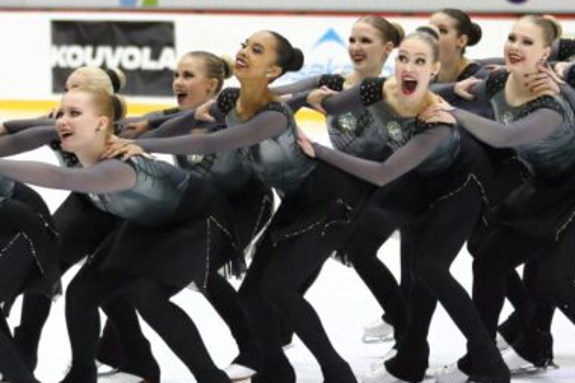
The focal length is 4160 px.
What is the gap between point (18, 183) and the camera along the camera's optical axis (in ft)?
47.4

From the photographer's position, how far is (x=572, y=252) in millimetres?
14773

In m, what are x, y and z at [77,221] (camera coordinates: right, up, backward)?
(-0.75, -0.11, -14.89)

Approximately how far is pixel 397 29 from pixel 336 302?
14.6 ft

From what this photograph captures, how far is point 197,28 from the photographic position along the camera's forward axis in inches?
1502

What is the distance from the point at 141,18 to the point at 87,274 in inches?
974

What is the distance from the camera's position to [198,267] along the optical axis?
45.9 ft

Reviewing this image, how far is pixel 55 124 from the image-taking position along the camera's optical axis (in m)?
14.2

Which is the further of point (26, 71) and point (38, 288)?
point (26, 71)

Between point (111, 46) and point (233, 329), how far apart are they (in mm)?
23215

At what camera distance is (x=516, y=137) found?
47.5 ft

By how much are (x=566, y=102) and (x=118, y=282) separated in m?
1.93

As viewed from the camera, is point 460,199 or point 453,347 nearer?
point 460,199

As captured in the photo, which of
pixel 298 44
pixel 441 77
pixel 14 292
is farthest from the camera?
pixel 298 44

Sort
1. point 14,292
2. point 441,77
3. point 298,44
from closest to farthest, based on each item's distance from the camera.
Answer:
point 14,292 < point 441,77 < point 298,44

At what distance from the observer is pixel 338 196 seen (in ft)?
48.1

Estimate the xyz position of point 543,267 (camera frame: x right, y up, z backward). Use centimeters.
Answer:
(92, -27, -1492)

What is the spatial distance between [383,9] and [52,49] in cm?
318

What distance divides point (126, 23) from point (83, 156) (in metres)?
25.3

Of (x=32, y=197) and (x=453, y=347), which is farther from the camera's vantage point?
(x=453, y=347)

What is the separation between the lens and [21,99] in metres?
39.4

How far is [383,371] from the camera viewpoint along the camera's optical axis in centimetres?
1588

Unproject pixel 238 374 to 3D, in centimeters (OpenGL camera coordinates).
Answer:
(-19, -70, -1584)
